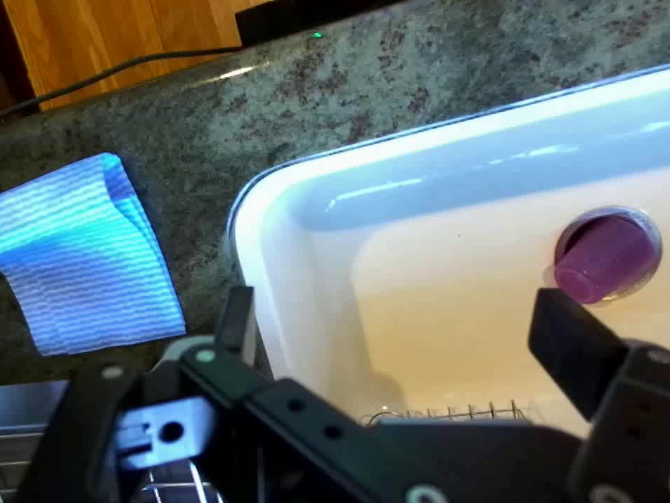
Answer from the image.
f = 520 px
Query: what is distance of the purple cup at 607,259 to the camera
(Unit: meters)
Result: 0.601 m
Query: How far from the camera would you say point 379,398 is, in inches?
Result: 27.0 in
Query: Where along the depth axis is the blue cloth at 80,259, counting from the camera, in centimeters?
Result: 44.1 cm
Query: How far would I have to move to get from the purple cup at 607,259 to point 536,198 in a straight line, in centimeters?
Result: 10.1 cm
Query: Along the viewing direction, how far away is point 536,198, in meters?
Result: 0.612 m
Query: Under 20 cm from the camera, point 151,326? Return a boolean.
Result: False
